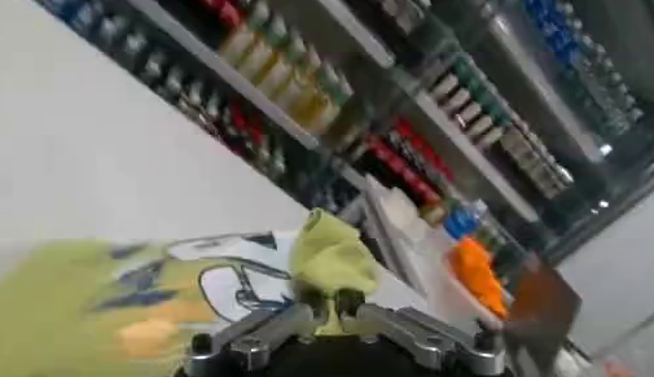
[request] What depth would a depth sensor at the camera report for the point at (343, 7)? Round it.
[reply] About 1.2 m.
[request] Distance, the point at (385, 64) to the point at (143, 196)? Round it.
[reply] About 1.1 m.
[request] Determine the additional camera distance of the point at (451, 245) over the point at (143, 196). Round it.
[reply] About 0.7 m.
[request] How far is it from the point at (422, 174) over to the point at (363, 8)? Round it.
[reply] About 0.6 m.
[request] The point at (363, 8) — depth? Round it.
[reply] About 1.3 m.
